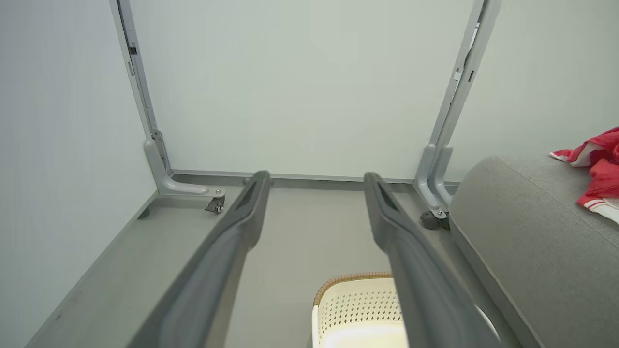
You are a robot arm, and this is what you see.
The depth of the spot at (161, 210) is 0.810 m.
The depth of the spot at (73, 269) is 0.462 m.
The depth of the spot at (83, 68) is 0.464 m.
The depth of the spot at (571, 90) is 0.773 m.
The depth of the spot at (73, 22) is 0.428 m.
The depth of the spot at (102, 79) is 0.516 m.
